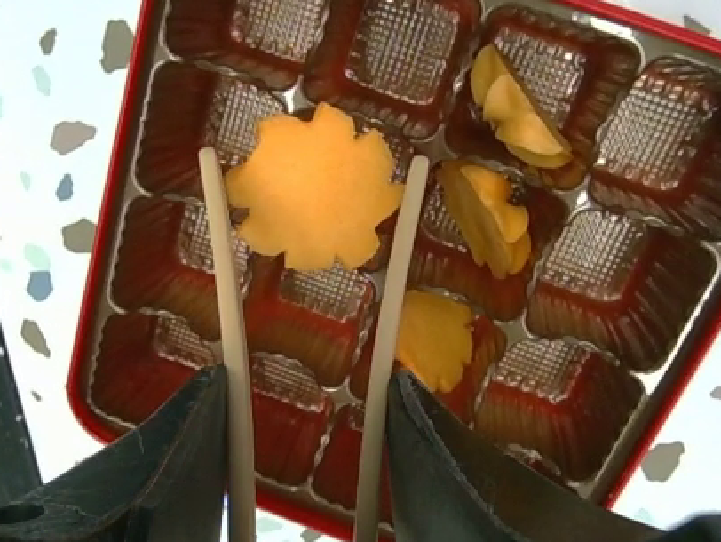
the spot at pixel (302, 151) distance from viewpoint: 17 cm
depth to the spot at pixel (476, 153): 21 cm
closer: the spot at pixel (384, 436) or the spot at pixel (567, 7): the spot at pixel (384, 436)
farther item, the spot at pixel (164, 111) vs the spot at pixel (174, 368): the spot at pixel (174, 368)
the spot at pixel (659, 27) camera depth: 18 cm
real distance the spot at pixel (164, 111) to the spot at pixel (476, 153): 10 cm
